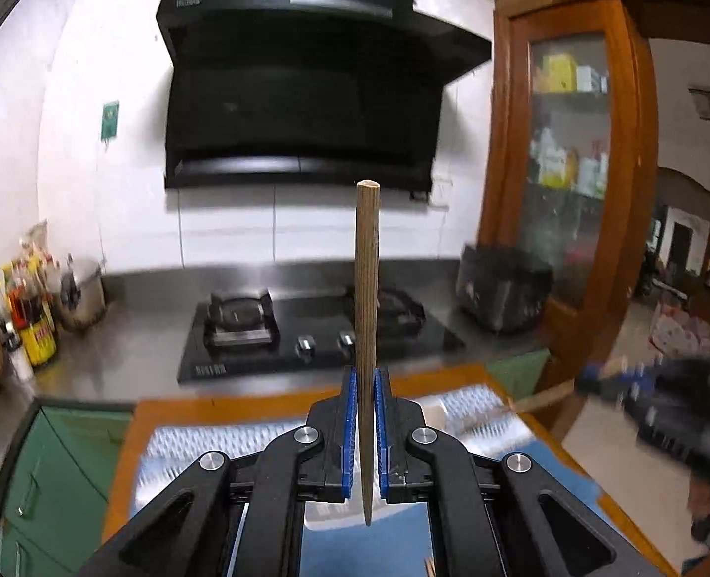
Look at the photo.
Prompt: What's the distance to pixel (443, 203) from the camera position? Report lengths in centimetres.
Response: 114.9 cm

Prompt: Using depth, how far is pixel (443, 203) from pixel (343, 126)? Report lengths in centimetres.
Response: 51.5 cm

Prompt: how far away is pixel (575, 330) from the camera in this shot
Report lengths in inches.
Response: 32.0 in

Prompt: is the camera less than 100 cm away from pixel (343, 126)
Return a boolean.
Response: true

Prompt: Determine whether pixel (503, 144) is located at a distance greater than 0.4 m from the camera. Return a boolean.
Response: true

